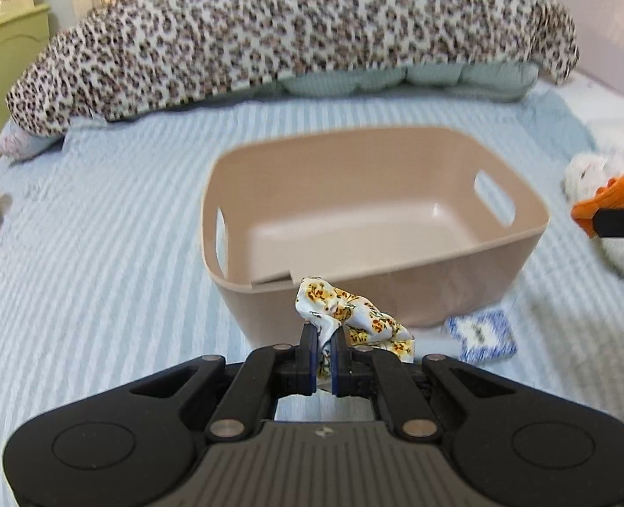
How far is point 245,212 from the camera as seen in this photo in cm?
37.0

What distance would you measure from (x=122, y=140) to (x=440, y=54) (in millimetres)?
717

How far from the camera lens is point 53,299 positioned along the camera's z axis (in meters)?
0.317

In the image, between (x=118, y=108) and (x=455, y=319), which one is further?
(x=118, y=108)

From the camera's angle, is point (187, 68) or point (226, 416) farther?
point (187, 68)

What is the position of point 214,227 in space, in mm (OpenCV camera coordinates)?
(-82, -22, 269)

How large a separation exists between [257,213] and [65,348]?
0.280 meters

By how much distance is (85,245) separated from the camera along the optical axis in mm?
380

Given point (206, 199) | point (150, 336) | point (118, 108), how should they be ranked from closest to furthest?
point (206, 199)
point (150, 336)
point (118, 108)

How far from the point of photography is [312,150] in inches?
13.72

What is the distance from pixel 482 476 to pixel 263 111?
0.679 m

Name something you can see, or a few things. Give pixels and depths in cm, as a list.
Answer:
- floral scrunchie [353, 313]: 14.1 cm
- beige bin [367, 230]: 39.0 cm

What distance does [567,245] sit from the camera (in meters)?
0.346

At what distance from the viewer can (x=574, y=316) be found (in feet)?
0.907

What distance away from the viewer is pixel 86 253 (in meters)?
0.370

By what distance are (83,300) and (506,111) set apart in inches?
35.57

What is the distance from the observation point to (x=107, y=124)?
63.6 cm

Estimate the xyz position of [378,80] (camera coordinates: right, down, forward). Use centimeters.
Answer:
(15.4, -40.7, 68.5)
